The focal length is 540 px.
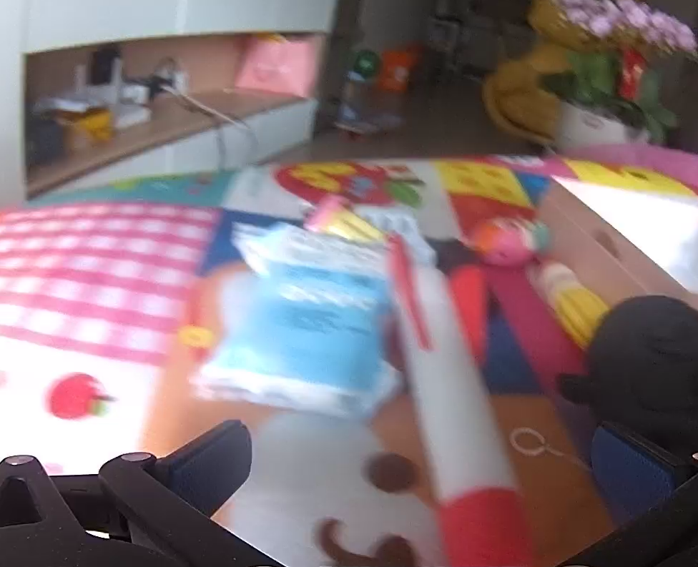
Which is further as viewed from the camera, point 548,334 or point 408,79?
point 408,79

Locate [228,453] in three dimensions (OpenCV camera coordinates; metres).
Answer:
(-0.029, 0.040, 0.120)

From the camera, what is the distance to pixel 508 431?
9.54 inches

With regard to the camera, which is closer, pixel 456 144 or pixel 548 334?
pixel 548 334

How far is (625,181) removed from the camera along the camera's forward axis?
63.6 cm

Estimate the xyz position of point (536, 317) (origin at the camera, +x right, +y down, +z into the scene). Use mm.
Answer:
(124, 22, 339)

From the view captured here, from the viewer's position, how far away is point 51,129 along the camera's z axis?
1.154 meters

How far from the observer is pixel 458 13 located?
17.237ft

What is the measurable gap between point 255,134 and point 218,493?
1.997 m

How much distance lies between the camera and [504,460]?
0.224 metres

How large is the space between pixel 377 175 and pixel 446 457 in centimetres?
35.2

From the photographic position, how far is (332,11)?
2285mm

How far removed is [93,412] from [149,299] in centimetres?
9.2

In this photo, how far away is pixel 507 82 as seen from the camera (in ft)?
6.350

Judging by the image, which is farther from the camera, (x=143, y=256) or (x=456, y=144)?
(x=456, y=144)

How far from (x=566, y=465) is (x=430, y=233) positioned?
25.1cm

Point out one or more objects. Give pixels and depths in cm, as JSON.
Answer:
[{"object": "colourful patchwork worktop", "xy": [25, 324], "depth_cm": 25.1}, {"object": "blue plastic packet", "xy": [311, 338], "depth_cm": 22.4}]

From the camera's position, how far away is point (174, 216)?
0.388 meters
